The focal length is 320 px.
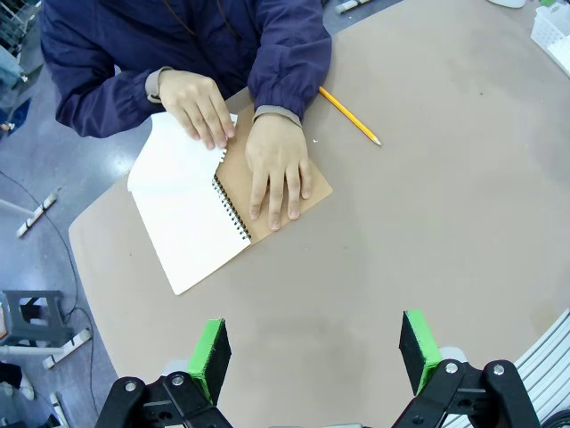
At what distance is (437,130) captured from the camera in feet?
1.412

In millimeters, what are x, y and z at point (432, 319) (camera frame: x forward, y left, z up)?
(369, -188, -129)

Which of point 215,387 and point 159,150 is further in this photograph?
point 159,150

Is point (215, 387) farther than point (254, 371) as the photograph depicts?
No

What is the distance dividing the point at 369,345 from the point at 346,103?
35.2cm

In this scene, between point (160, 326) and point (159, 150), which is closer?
point (160, 326)

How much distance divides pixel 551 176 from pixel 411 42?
0.328m

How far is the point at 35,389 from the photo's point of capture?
4.651ft

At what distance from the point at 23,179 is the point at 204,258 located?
234.4 cm

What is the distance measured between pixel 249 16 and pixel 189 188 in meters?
0.327

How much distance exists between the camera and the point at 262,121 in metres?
0.426

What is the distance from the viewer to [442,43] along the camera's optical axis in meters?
0.467

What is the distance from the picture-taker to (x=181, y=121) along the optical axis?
0.420 metres

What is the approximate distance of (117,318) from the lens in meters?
0.467

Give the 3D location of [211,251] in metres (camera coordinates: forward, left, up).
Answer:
(0.456, 0.106, -0.047)

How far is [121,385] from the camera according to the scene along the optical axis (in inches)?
3.43

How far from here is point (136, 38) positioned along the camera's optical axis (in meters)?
0.438
